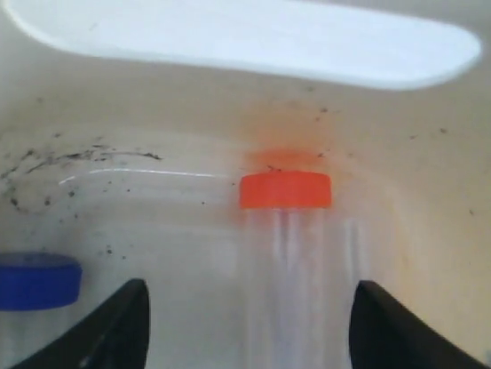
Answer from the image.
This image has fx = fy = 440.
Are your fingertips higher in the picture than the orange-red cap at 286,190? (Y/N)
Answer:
N.
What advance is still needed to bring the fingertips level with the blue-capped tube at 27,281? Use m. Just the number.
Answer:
0.013
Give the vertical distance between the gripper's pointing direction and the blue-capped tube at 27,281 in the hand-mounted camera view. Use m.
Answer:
up: 0.002
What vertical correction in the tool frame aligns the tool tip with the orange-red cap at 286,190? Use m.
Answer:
up: 0.023
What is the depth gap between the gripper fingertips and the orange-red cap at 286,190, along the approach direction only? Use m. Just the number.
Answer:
0.034
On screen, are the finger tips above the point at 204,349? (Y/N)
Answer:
Y.
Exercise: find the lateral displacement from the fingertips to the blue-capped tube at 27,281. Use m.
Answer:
left: 0.067
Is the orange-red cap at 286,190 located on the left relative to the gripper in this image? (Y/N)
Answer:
N.
